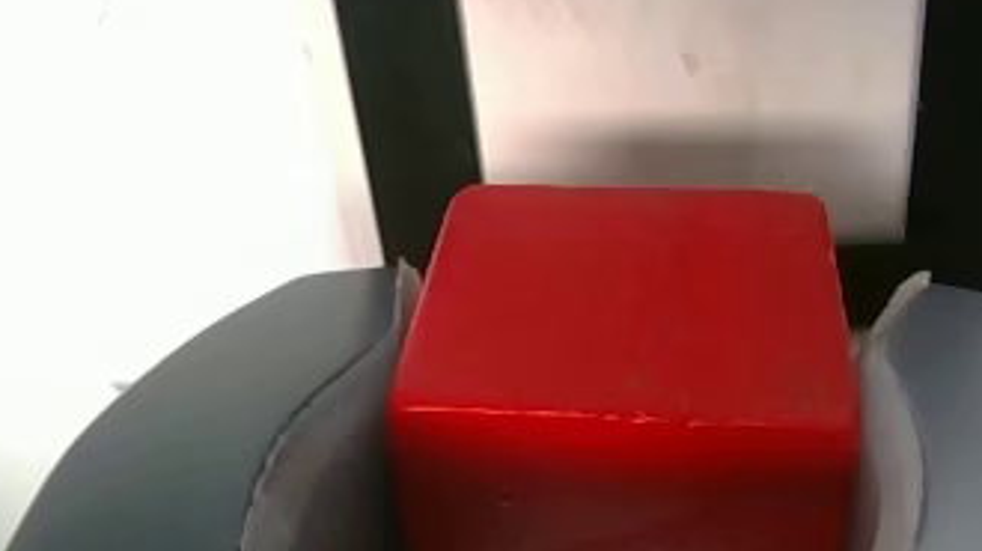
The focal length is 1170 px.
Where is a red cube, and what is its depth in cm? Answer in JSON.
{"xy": [626, 424], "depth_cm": 9.7}
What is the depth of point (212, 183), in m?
0.185
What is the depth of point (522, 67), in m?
0.167
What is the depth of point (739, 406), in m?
0.097
